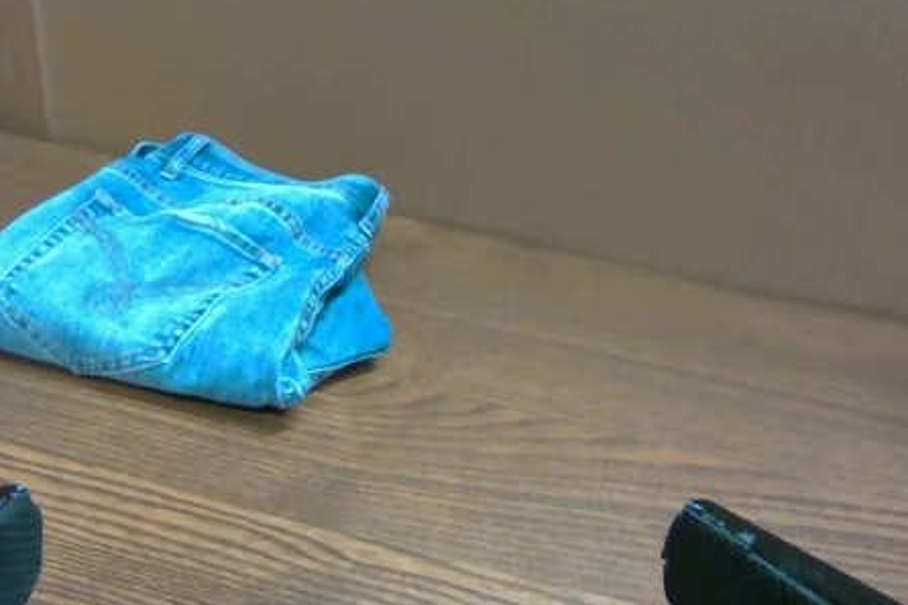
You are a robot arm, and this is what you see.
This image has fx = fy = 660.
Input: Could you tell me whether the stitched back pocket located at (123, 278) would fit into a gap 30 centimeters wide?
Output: yes
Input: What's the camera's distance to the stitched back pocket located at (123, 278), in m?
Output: Looks like 0.387 meters.
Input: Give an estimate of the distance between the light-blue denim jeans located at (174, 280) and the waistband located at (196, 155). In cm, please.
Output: My estimate is 14.6 centimeters.
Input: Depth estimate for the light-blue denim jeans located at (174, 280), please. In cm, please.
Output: Around 39.8 centimeters.
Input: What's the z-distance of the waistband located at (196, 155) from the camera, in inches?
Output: About 19.9 inches from the camera.
